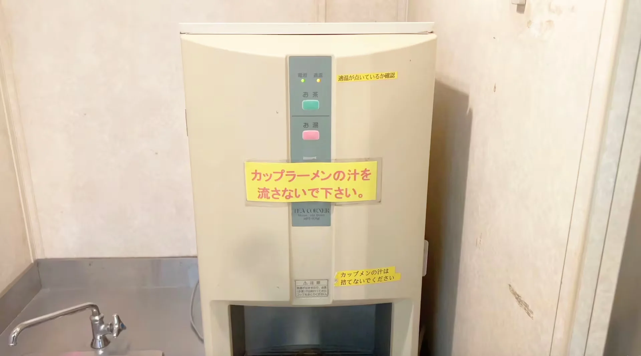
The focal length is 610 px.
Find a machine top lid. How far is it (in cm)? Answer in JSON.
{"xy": [308, 28], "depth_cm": 87.5}
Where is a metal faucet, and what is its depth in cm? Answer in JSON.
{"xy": [93, 318], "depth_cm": 121.8}
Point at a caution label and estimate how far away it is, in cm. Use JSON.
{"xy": [368, 77], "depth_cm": 85.8}
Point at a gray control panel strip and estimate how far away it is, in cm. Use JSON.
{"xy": [309, 126], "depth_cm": 87.1}
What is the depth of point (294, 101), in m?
0.866
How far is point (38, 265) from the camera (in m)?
1.432
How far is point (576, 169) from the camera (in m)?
0.662
